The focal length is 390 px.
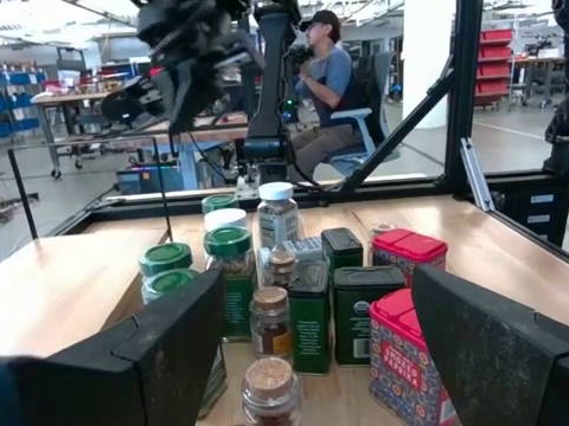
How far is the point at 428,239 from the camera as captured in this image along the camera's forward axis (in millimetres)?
379

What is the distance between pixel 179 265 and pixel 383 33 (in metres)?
4.318

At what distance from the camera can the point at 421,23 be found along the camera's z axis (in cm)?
381.5

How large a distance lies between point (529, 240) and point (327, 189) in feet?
1.164

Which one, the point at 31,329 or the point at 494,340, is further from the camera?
the point at 31,329

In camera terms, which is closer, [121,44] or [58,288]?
[58,288]

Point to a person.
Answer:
[327,88]

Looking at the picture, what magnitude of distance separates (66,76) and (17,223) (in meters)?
1.551

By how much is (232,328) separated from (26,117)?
448.0 centimetres

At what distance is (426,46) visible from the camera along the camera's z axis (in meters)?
3.865

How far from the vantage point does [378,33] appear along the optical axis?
13.214ft

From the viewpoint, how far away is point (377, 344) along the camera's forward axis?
0.932 feet

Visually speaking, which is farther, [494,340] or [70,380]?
[494,340]

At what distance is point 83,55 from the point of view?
12.422ft

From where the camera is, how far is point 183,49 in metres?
0.435

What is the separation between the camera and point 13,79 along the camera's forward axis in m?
3.764

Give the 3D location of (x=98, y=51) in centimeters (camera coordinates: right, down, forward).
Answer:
(-182.9, -159.5, 378.3)

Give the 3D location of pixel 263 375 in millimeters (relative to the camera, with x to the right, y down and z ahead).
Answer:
(-14, 108, 253)
